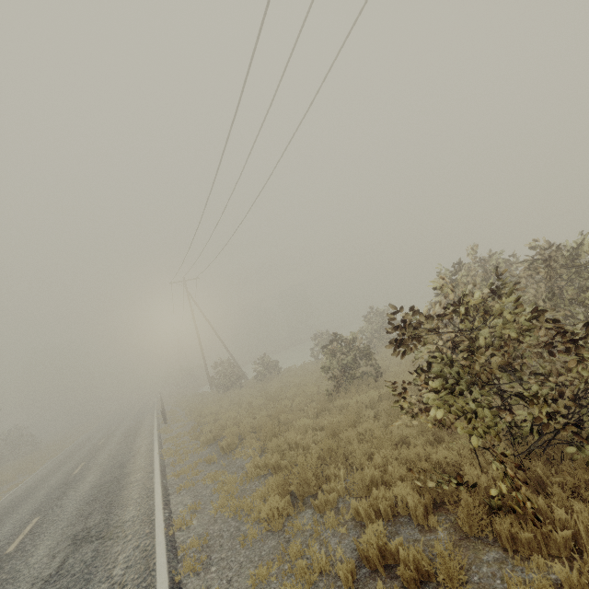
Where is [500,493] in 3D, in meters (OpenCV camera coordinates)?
(2.63, 2.55, 3.77)

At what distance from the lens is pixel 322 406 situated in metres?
10.5

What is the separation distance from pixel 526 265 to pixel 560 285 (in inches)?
28.8

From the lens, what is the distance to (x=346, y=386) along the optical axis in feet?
42.1

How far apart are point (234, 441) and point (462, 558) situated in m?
8.17

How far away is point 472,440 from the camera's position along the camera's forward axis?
3.48m

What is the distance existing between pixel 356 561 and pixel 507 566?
1795mm

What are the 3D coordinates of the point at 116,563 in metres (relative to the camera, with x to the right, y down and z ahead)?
(-3.38, 5.11, 5.59)

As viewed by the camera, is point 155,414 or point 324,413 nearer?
point 324,413

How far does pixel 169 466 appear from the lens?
432 inches

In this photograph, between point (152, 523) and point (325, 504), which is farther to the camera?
point (152, 523)

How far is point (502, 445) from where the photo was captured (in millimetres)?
4965

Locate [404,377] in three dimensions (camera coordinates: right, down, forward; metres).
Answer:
(4.01, 3.04, 10.75)

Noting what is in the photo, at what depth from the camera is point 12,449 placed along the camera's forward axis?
3028 centimetres

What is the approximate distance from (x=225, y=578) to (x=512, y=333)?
548cm

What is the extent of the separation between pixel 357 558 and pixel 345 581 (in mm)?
447

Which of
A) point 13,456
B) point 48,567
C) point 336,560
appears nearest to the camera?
point 336,560

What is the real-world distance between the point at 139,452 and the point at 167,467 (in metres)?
4.43

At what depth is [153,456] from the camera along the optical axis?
1258cm

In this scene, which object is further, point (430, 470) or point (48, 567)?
point (48, 567)

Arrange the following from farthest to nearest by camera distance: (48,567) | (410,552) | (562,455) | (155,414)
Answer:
(155,414)
(48,567)
(562,455)
(410,552)

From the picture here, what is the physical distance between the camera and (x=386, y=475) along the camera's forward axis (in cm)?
574

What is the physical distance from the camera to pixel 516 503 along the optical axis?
3598 millimetres
